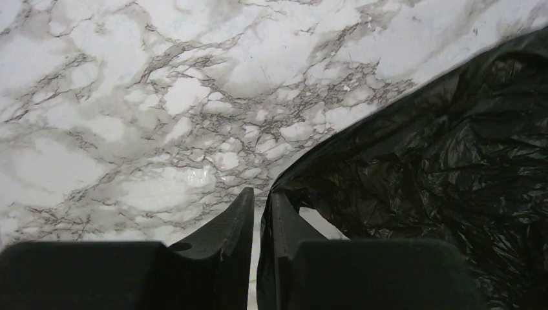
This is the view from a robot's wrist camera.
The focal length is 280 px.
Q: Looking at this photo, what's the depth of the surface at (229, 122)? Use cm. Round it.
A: approximately 35 centimetres
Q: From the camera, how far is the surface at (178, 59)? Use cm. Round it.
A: approximately 35 centimetres
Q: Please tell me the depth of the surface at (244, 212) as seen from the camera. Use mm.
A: approximately 107 millimetres
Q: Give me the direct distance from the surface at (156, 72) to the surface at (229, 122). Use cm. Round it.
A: approximately 11 centimetres
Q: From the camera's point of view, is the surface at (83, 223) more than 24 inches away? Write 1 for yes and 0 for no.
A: 0
